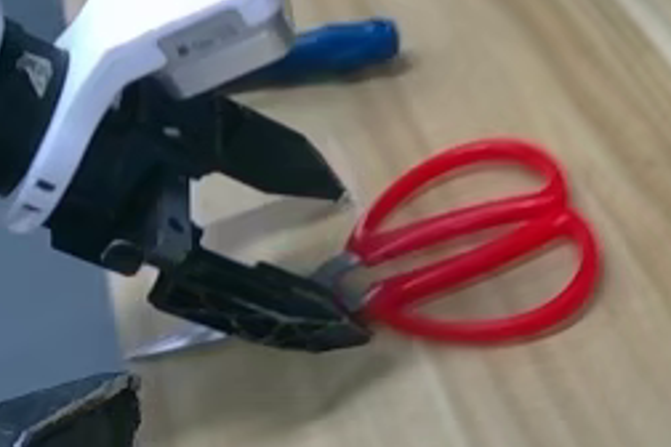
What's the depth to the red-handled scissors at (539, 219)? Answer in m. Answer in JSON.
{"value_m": 0.350}

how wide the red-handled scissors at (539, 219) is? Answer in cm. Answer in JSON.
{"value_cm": 8.1}

